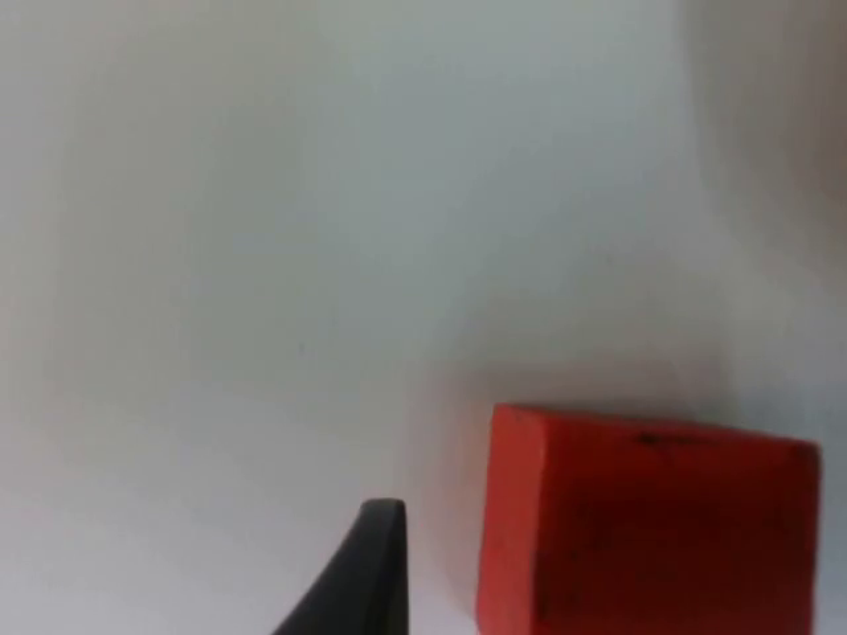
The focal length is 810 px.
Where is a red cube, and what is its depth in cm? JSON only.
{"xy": [649, 523], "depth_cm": 13.7}
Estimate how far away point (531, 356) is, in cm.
18.6
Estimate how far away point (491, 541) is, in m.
0.170
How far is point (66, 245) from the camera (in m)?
0.178
